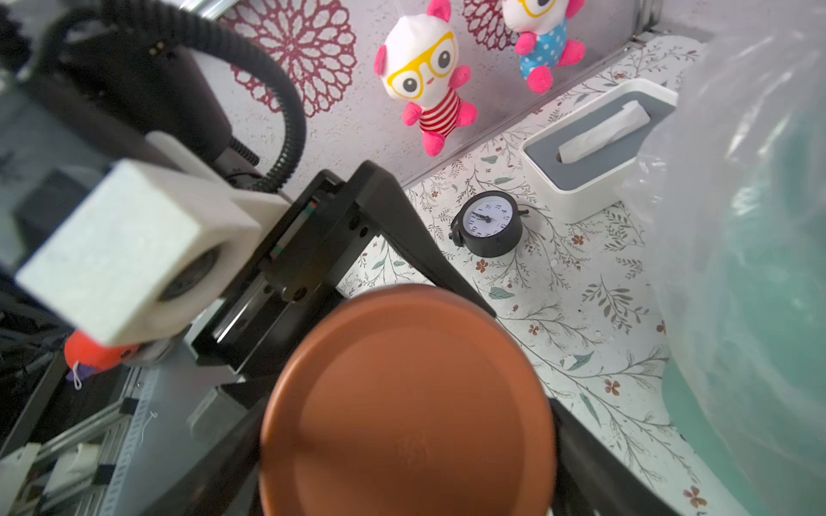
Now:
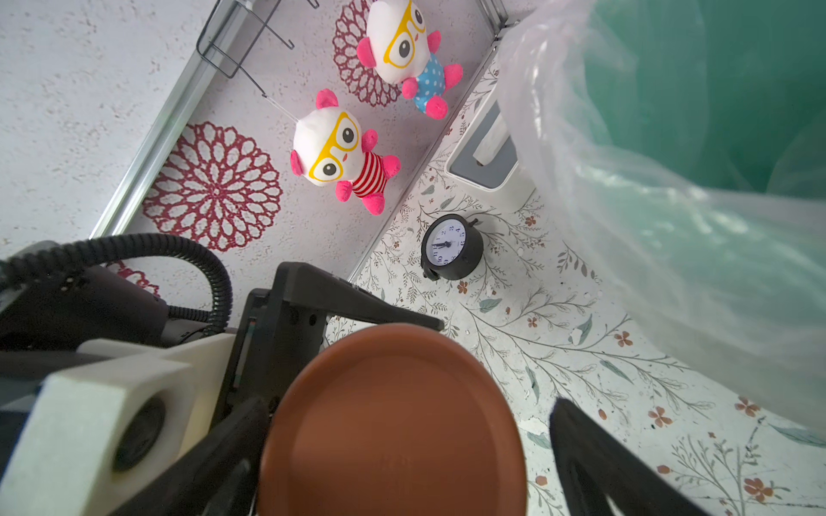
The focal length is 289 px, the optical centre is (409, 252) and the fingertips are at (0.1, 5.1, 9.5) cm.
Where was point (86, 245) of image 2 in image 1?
[192, 21]
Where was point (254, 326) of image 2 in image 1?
[314, 209]
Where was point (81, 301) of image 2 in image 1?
[160, 74]
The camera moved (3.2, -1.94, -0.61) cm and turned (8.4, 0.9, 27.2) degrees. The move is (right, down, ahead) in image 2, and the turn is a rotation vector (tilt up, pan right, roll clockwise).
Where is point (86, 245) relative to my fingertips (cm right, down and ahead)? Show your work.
In image 1: (192, 21)
Lens distortion: small, but non-square pixels can throw off triangulation
Depth by eye ≈ 11.3 cm
Right of the camera = (x − centre x) × depth ÷ focal length = (86 − 409) × 11.3 ÷ 289 = -12.6 cm
Down from the camera = (y − centre y) × depth ÷ focal length = (245 − 252) × 11.3 ÷ 289 = -0.3 cm
Offset = (right, down, depth) − fingertips = (-12.6, -0.3, 11.3) − (0.1, 5.1, 9.5) = (-12.7, -5.4, 1.8) cm
Would the fingertips close on that exact spot? no
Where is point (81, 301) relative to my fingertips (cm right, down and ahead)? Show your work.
In image 1: (160, 74)
Lens distortion: small, but non-square pixels can throw off triangulation
Depth by eye ≈ 12.8 cm
Right of the camera ≈ -14.6 cm
Down from the camera ≈ 2.0 cm
Offset = (right, down, depth) − fingertips = (-14.6, 2.0, 12.8) − (0.1, 5.1, 9.5) = (-14.7, -3.1, 3.3) cm
Would the fingertips close on that exact spot? no
